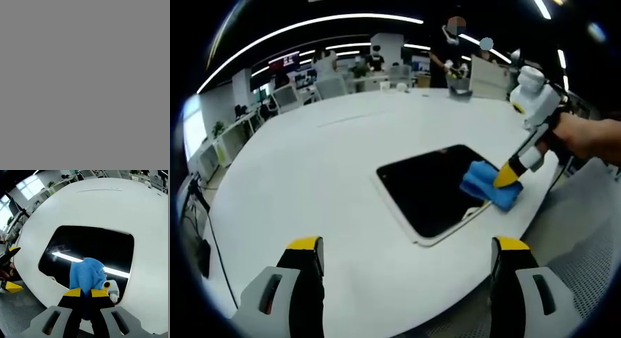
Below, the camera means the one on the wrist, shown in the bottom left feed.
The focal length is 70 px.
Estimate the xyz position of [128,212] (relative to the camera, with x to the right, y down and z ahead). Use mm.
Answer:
(146, -136, 183)

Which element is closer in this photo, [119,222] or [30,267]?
[119,222]

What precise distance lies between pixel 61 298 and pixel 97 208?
29.4cm

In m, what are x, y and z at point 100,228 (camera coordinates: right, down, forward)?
(0.042, -0.064, 0.177)

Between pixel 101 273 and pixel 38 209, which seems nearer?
pixel 101 273

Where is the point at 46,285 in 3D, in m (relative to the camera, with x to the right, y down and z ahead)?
(-0.096, 0.083, 0.163)

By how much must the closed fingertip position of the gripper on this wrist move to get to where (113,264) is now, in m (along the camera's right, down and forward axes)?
(0.049, -0.036, 0.007)

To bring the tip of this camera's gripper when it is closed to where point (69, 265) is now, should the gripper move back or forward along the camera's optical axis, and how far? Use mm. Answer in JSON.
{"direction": "forward", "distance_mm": 34}

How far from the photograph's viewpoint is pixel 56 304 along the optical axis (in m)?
0.137

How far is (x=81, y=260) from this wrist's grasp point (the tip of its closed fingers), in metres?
0.054

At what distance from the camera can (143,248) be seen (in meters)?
0.130

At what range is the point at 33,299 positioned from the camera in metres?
0.153

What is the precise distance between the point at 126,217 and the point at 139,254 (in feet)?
0.396

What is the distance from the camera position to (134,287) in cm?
10.9

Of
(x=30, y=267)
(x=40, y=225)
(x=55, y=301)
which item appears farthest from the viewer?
(x=40, y=225)

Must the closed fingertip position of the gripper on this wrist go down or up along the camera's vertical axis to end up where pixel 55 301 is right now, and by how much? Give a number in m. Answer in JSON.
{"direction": "down", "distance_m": 0.056}

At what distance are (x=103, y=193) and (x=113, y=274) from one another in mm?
380

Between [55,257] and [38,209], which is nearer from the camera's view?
[55,257]

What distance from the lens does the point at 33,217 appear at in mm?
435

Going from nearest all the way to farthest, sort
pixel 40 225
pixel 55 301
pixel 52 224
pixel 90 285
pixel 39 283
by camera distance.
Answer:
pixel 90 285 → pixel 55 301 → pixel 39 283 → pixel 52 224 → pixel 40 225

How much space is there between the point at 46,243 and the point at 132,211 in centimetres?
31.2

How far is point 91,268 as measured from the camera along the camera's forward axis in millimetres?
111

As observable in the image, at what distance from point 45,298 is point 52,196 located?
0.879 m

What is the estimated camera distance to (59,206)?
33.1 cm

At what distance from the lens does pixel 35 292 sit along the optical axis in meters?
0.164

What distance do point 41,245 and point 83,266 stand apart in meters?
0.197

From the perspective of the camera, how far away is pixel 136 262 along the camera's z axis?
12.6cm
